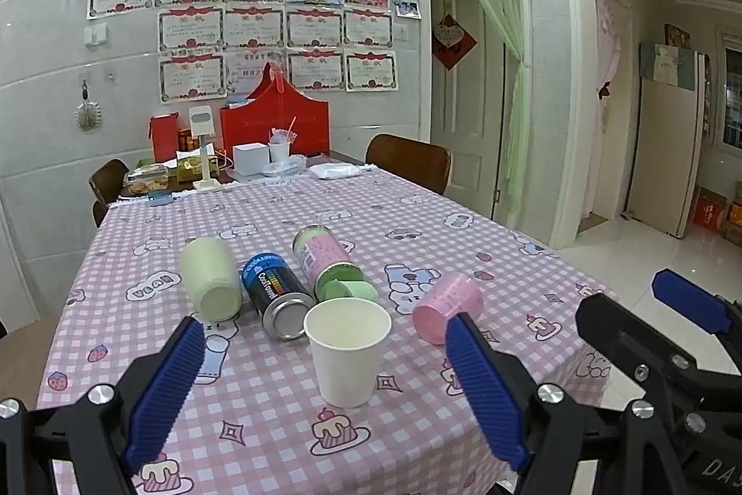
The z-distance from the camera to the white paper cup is 26.8cm.
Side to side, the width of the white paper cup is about 6.1cm.
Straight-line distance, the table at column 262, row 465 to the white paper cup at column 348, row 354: 12.0cm.
